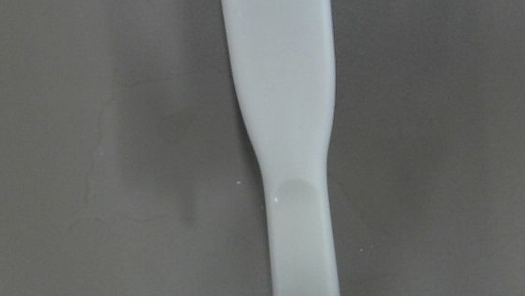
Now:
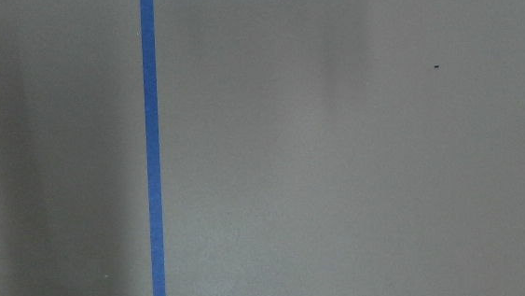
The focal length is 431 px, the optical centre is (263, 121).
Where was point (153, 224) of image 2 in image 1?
out of view
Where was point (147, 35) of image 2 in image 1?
out of view
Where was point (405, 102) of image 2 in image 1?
out of view
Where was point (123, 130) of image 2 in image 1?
out of view
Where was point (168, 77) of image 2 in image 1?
out of view
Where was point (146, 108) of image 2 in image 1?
out of view
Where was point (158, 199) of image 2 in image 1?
out of view
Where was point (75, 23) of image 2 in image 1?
out of view
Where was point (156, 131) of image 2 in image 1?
out of view
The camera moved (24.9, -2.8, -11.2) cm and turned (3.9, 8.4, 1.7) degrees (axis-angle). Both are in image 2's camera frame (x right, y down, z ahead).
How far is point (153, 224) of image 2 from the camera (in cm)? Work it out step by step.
In image 1: out of view, so can't triangulate
Estimated depth ≈ 34.3 cm
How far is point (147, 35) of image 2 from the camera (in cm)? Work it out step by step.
In image 1: out of view, so can't triangulate
Estimated depth ≈ 33.5 cm
